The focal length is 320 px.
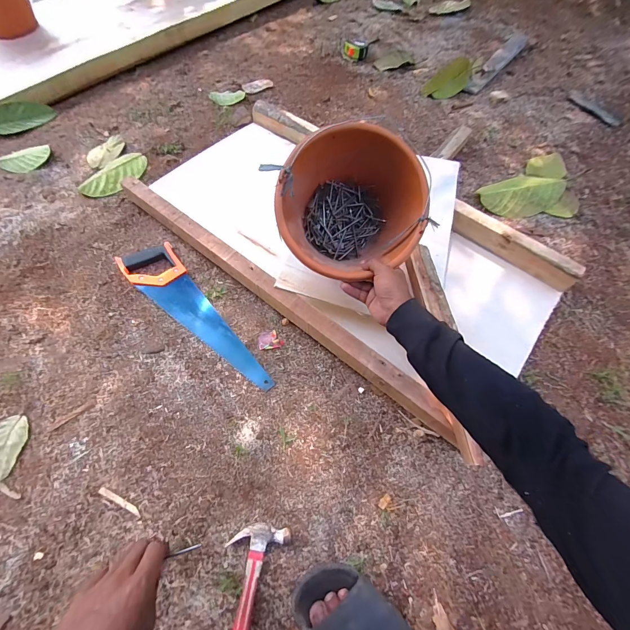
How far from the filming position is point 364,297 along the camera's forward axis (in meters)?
0.551

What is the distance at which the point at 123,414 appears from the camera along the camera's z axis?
0.597m

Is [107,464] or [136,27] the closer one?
[107,464]

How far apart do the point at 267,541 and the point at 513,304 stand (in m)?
0.675

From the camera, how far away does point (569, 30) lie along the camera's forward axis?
50.73 inches

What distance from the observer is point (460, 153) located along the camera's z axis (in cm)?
95.9

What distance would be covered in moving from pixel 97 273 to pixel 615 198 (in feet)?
4.453

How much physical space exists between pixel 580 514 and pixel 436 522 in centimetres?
34.2

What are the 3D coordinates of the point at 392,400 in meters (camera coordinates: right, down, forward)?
(0.150, 0.167, 0.622)

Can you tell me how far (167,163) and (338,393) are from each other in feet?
2.630

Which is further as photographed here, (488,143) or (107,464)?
(488,143)

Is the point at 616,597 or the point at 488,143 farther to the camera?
the point at 488,143

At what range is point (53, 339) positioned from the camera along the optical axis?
66.1cm

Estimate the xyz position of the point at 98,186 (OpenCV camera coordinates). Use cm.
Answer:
(-56.5, -33.4, 83.6)

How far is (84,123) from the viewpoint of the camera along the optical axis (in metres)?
0.973

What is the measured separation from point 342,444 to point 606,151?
1185 mm

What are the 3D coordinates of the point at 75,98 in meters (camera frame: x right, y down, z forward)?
(-0.810, -0.730, 1.084)

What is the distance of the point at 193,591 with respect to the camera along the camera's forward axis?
0.492 meters

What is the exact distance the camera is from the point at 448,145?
3.008 feet

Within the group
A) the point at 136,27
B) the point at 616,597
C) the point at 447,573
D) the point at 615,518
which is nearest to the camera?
the point at 616,597

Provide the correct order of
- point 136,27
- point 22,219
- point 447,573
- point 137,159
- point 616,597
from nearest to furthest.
point 616,597
point 447,573
point 22,219
point 137,159
point 136,27

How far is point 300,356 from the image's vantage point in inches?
26.09

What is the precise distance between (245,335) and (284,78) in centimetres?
97.6
